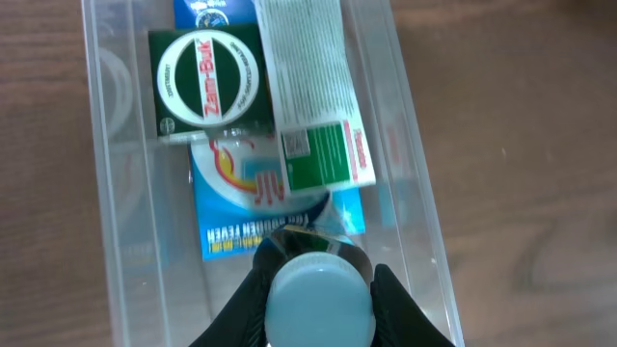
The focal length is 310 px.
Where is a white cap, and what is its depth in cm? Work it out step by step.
Pixel: (320, 316)
Opposite edges: (268, 299), (370, 299)
Apparent size = 370 - 268 = 102 px
Physical size: about 2.5 cm
Depth = focal length * physical size / apparent size = 310 * 2.5 / 102 = 7.6 cm
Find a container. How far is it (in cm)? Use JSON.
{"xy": [172, 289], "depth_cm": 20.9}
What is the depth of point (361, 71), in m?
0.244
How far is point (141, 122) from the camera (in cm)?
22.1
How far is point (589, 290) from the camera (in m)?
0.241
